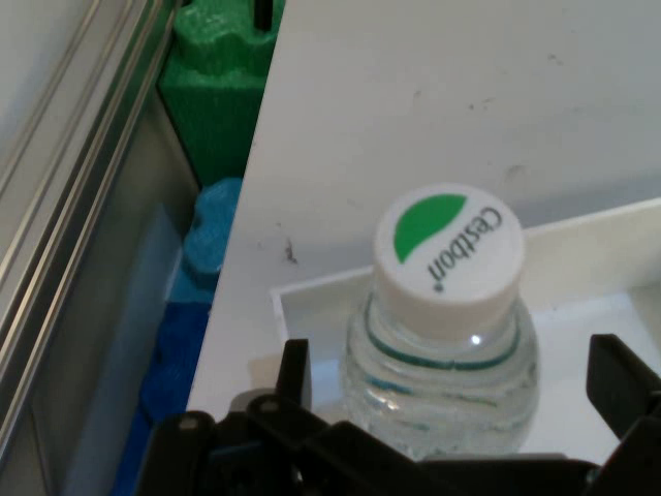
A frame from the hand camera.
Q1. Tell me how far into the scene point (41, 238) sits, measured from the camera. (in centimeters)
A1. It's 40.5 cm away.

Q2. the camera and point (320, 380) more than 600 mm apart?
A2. No

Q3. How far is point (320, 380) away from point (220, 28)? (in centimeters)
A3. The distance is about 38.0 cm.

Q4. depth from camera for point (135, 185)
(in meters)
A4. I'd estimate 0.708 m.

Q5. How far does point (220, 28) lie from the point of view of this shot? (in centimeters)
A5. About 56.9 cm.

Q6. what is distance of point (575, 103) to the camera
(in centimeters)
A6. The depth is 40.2 cm.

